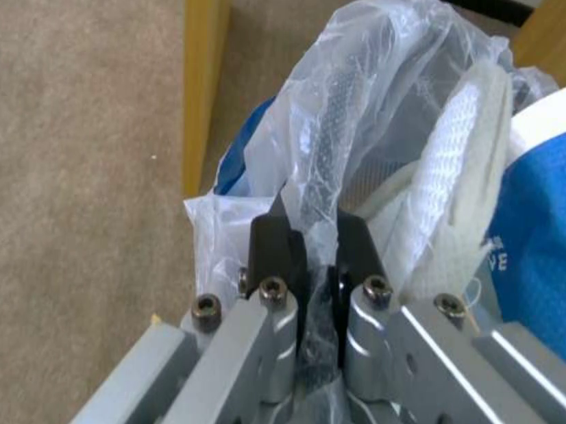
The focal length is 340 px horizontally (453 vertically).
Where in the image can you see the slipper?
(455, 191)

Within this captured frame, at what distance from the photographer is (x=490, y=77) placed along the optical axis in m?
0.138

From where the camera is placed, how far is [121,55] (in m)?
0.595

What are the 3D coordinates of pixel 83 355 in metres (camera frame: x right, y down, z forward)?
(-0.246, 0.133, 0.401)

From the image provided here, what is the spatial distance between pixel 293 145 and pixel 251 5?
2.281 ft

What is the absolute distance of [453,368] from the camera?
0.071m

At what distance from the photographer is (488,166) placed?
0.127 metres

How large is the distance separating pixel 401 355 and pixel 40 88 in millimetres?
638

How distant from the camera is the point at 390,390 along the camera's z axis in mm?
95

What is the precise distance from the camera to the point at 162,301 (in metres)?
0.450

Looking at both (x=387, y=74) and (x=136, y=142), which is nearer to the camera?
(x=387, y=74)

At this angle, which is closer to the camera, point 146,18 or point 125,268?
point 125,268

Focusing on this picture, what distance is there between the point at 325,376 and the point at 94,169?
503 mm

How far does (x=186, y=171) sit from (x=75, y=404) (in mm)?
258

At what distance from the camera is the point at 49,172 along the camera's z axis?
1.568 ft

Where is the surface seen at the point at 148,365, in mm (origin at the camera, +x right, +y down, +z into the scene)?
(-30, 26, 73)

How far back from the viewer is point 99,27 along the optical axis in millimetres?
607

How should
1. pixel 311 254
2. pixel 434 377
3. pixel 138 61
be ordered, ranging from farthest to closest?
pixel 138 61
pixel 311 254
pixel 434 377
